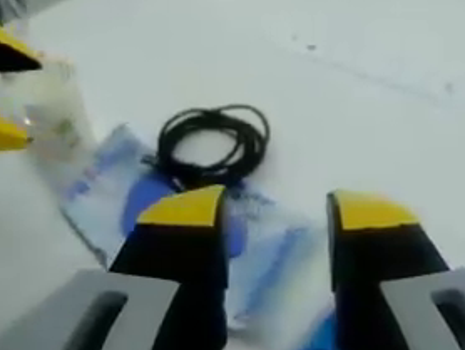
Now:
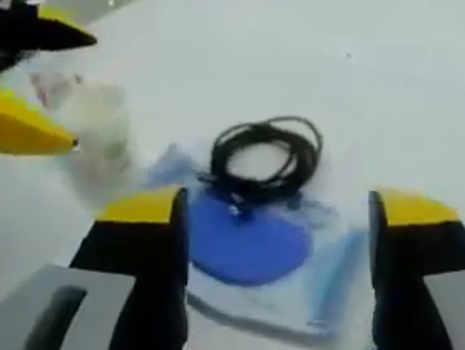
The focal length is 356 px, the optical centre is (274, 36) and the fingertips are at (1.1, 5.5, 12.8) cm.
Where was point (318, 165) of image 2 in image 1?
[264, 155]
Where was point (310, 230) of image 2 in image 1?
[246, 220]
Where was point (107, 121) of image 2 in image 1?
[59, 96]
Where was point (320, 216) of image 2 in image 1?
[258, 207]
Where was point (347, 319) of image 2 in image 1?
[279, 313]
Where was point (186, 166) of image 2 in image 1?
[133, 148]
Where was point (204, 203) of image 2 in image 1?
[145, 187]
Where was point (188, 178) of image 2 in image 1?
[133, 160]
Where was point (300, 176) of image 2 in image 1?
[245, 165]
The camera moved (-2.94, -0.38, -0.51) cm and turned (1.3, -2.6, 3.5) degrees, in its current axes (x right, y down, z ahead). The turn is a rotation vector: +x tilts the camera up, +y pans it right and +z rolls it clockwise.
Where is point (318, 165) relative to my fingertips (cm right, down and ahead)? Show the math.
Match in image 1: (264, 155)
Lens distortion: too large to triangulate
Depth by eye: about 32.8 cm
Right of the camera: about 4.2 cm
Down from the camera: about 12.5 cm
Offset = (right, down, depth) - fingertips = (4.2, 12.5, 32.8) - (1.1, 5.5, 12.8) = (3.1, 7.0, 20.0) cm
Between the fingers? no
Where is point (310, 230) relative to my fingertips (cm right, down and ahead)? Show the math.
Match in image 1: (246, 220)
Lens distortion: too large to triangulate
Depth by eye: about 25.5 cm
Right of the camera: about 2.8 cm
Down from the camera: about 15.5 cm
Offset = (right, down, depth) - fingertips = (2.8, 15.5, 25.5) - (1.1, 5.5, 12.8) = (1.7, 10.0, 12.7) cm
Between the fingers? no
